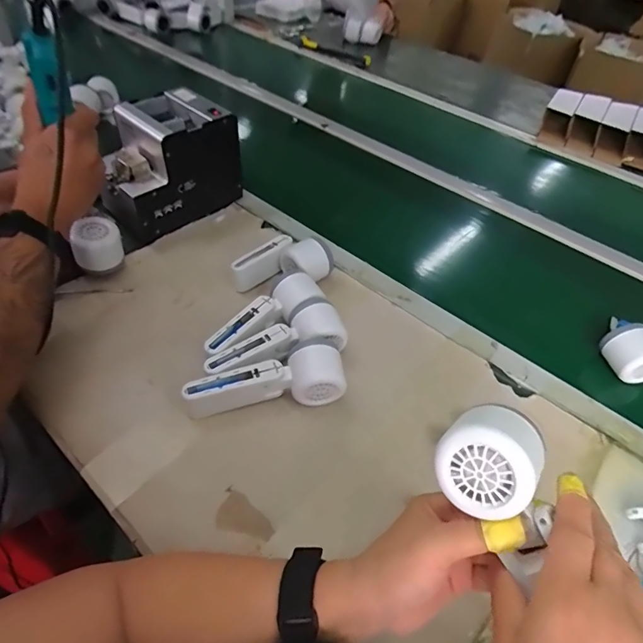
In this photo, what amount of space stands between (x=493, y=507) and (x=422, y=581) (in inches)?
2.47

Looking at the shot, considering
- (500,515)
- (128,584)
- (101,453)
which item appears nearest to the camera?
(500,515)

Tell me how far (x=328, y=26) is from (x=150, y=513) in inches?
59.66

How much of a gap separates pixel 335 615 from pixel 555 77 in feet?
8.121

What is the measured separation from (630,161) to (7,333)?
3.752 feet

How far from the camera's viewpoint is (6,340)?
14.74 inches

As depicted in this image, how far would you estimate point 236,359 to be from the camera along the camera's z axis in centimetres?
46.9

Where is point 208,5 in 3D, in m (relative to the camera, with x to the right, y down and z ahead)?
(-0.310, -0.867, 1.212)

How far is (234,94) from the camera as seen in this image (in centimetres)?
146.0

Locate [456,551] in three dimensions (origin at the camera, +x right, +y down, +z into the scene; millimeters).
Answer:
(81, 139, 266)

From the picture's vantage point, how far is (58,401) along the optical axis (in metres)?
0.444

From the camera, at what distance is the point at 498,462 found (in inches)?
10.08

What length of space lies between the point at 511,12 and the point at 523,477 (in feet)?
8.886

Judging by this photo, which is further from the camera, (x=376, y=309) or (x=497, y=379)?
(x=376, y=309)

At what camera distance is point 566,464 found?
460 mm

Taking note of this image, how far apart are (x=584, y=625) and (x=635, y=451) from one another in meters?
0.344

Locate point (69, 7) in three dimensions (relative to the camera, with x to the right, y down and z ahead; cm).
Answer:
(-58.4, -72.9, 102.4)

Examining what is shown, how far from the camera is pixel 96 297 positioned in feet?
1.799

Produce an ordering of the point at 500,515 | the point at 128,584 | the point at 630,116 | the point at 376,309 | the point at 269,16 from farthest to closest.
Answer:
the point at 269,16 → the point at 630,116 → the point at 376,309 → the point at 128,584 → the point at 500,515

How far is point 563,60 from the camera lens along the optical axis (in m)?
2.018

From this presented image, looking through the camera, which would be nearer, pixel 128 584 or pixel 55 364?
pixel 128 584

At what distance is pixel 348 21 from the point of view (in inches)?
50.64

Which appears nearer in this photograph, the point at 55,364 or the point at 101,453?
the point at 101,453
